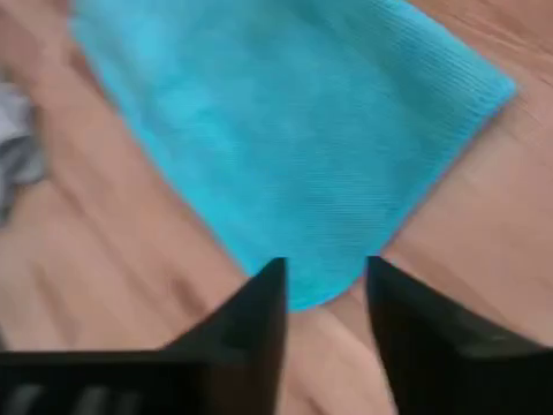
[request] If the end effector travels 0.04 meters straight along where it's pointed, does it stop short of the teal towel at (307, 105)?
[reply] yes
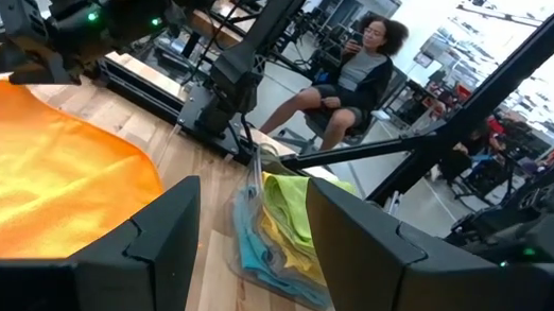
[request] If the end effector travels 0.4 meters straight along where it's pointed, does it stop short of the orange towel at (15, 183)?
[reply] no
